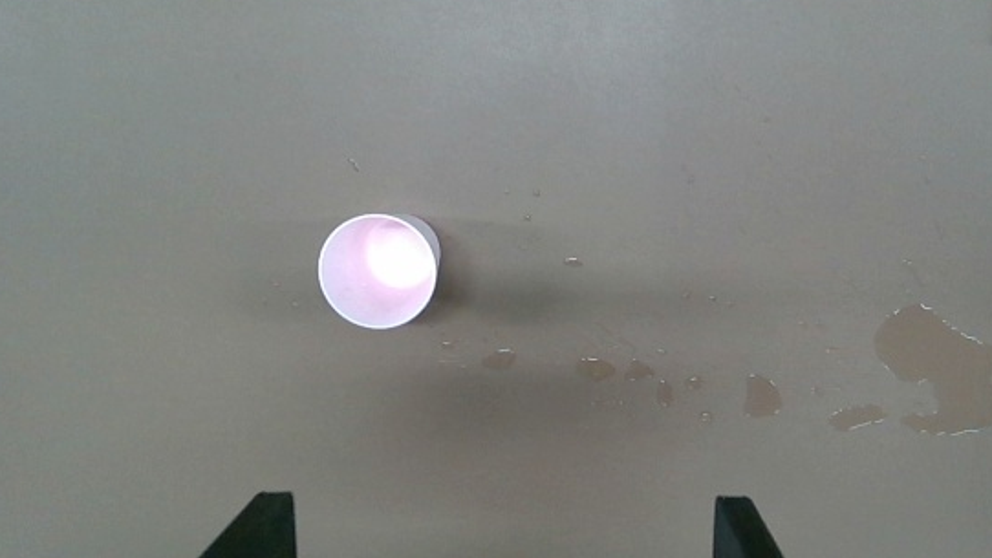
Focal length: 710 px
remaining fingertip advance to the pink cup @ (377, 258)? 36.8 cm
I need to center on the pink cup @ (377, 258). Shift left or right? left
